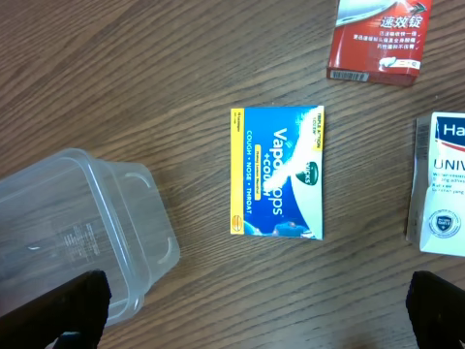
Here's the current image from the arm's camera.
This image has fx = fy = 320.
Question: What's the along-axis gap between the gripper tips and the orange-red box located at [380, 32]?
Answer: approx. 19.8 centimeters

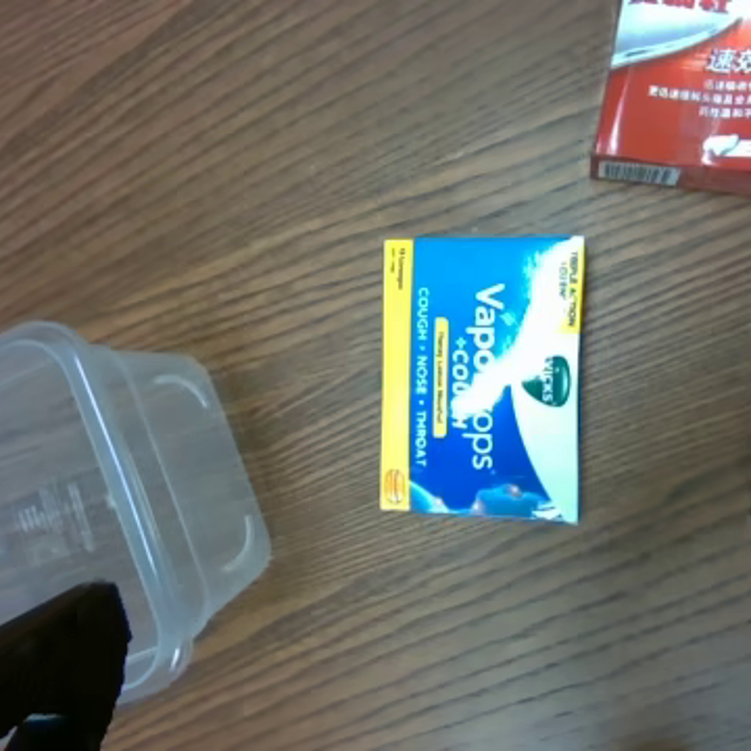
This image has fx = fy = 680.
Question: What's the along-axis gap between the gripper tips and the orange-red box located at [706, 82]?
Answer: approx. 19.9 centimeters

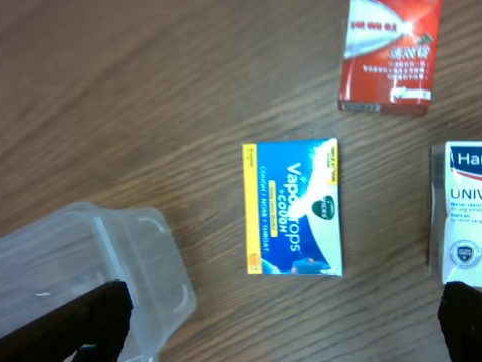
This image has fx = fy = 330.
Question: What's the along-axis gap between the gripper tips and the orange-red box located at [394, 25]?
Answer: approx. 21.0 centimeters

